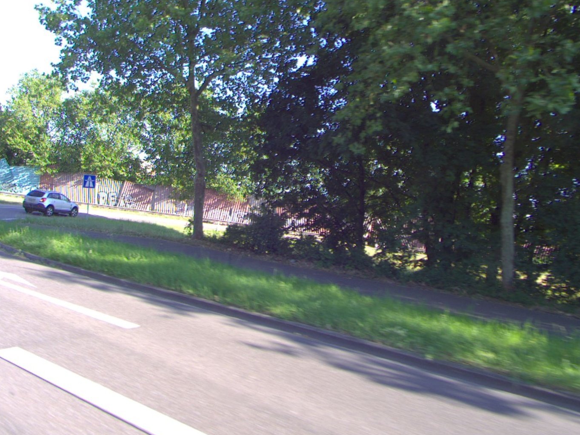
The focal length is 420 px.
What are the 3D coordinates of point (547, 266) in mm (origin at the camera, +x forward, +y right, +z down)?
(12506, 7251, 1329)

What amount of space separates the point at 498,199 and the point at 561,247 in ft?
6.87

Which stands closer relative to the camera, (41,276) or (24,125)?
(41,276)

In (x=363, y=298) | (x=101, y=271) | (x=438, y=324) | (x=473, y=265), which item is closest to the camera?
(x=438, y=324)

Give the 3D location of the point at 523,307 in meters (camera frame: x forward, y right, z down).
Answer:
(11.67, 6.17, 2.30)

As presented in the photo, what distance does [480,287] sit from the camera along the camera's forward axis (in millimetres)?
12466

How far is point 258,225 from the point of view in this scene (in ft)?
55.8

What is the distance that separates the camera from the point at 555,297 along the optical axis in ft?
39.1

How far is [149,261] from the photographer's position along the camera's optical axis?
909 cm

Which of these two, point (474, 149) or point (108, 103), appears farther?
point (108, 103)

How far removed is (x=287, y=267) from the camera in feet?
47.9

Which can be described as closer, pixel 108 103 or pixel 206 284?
pixel 206 284

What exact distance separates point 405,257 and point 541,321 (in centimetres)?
487

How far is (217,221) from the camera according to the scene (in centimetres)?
5766

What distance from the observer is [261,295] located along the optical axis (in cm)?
720

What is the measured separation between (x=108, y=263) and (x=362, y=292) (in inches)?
257

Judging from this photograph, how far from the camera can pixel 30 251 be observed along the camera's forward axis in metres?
9.83

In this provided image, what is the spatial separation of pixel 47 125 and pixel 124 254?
6603 centimetres

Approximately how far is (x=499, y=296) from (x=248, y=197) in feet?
159

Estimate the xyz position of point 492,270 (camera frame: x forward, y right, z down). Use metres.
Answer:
(12.41, 5.72, 1.44)

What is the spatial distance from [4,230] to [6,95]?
53267 millimetres

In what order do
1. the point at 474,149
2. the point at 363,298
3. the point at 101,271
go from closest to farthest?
1. the point at 101,271
2. the point at 363,298
3. the point at 474,149

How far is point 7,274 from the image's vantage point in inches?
289
